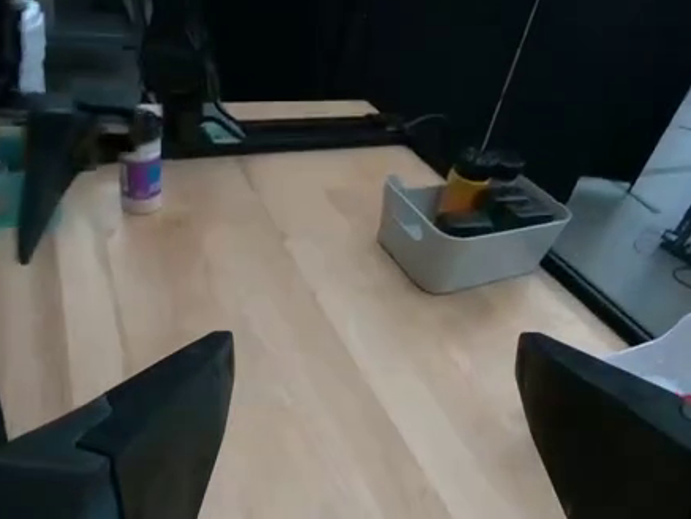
By what amount is the spot at (641,92) deeper than the spot at (402,277)? Answer in a sentence. -> Measured from the camera, the spot at (641,92) sits behind the spot at (402,277) by 2000 millimeters.
Tell me the depth offset from the spot at (290,258) to the spot at (187,162). Answer in a sentence. -> The depth gap between the spot at (290,258) and the farther spot at (187,162) is 125 millimeters.
Which lies at a shorter distance from the camera: the spot at (268,475) or the spot at (162,113)? Answer in a sentence. -> Out of the spot at (268,475) and the spot at (162,113), closest to the camera is the spot at (268,475).
Estimate how far from the lens the spot at (454,166) is. Answer in a sentence. -> The z-distance from the camera to the spot at (454,166) is 617 millimeters.
